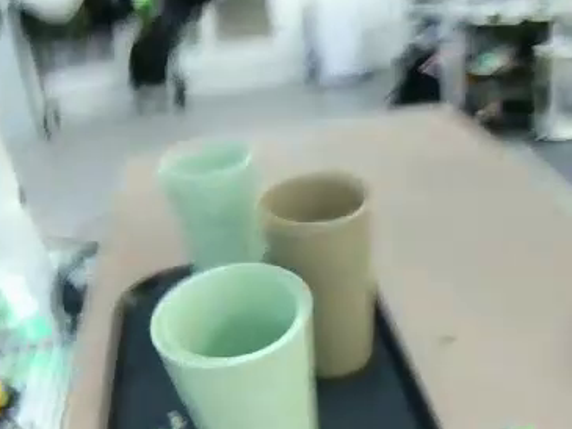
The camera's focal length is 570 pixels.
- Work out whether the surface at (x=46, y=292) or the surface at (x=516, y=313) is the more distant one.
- the surface at (x=46, y=292)
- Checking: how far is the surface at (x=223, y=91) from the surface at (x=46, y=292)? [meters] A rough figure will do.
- 3.5 metres
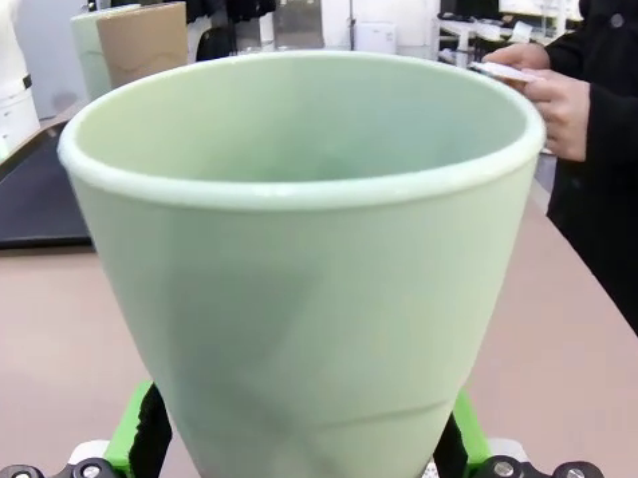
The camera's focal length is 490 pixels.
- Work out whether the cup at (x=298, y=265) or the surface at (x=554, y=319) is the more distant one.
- the surface at (x=554, y=319)
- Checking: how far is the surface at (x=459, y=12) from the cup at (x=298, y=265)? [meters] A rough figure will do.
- 4.6 metres
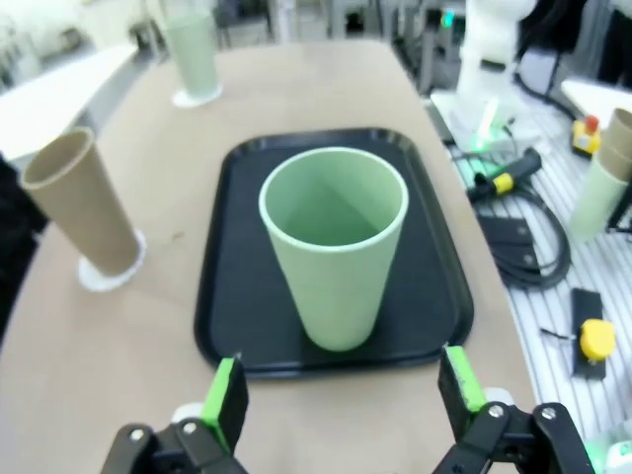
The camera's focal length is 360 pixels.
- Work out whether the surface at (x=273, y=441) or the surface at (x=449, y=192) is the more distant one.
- the surface at (x=449, y=192)
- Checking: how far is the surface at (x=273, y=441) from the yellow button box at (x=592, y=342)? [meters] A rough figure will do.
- 0.4 metres
